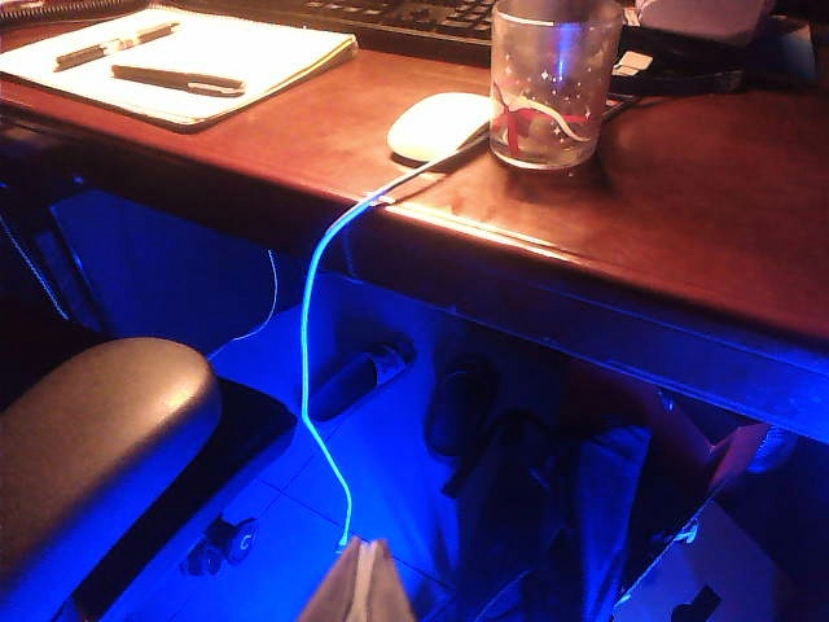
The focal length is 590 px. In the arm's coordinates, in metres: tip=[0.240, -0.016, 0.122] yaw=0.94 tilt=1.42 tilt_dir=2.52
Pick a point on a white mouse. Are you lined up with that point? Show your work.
White mouse: pixel (441, 126)
Going straight down, the gripper lands: below the picture
Offset right in the picture ≈ 0.011 m
Offset up in the picture ≈ 0.365 m
Picture right, in the arm's axes = (cos(yaw), sin(yaw)) = (cos(0.94), sin(0.94)) = (0.590, 0.808)
Picture up, in the arm's axes = (-sin(yaw), cos(yaw)) = (-0.808, 0.590)
Move = offset right * picture right + offset up * picture up = 0.011 * (0.590, 0.808) + 0.365 * (-0.808, 0.590) = (-0.288, 0.224) m
Goal = tip + move = (0.240, -0.016) + (-0.288, 0.224) = (-0.048, 0.208) m
Length of the move = sqrt((-0.288)^2 + 0.224^2) = 0.365 m
Lined up (within 0.02 m)? 0.365 >= 0.02, so no
